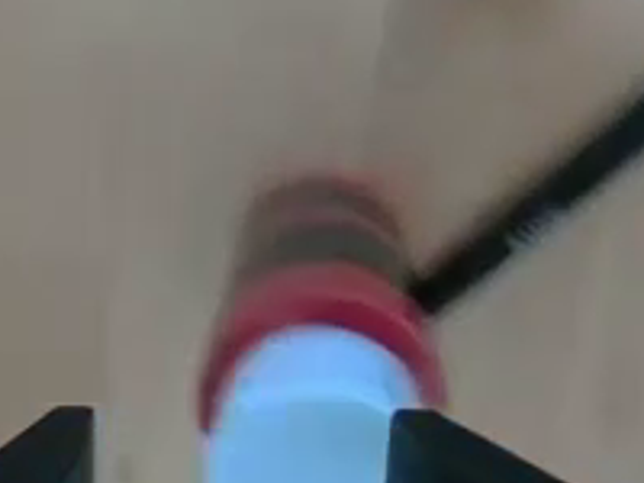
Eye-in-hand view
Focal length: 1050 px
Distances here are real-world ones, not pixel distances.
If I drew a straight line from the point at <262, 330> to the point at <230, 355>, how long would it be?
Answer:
approx. 0.6 cm
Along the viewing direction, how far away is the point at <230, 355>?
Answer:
approx. 13.6 cm
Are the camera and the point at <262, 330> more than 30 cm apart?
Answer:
no
